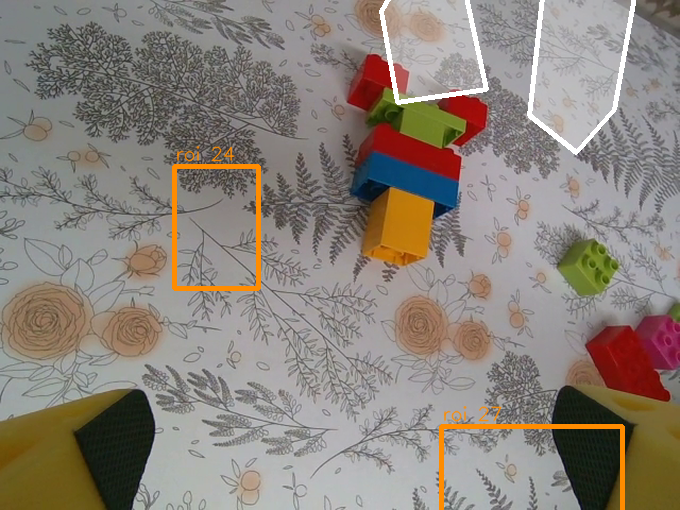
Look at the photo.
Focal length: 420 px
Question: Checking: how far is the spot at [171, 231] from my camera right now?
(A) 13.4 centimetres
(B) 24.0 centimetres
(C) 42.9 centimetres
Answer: B

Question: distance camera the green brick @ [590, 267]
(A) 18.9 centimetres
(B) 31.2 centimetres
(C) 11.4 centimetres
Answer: B

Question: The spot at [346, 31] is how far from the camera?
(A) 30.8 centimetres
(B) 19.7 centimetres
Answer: A

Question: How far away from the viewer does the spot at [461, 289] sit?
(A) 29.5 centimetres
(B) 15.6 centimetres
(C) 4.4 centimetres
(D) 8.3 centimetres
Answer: A

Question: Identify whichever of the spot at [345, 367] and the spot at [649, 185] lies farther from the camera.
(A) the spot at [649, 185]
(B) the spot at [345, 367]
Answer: A

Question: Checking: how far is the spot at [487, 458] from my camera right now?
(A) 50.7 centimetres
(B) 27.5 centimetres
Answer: B

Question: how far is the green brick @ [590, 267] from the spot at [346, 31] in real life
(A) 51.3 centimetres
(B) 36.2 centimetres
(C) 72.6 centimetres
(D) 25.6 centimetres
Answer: D

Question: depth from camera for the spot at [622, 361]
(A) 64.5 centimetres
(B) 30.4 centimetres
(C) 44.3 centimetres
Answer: B

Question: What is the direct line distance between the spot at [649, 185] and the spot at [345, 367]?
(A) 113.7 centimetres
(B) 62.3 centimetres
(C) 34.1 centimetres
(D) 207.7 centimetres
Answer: C

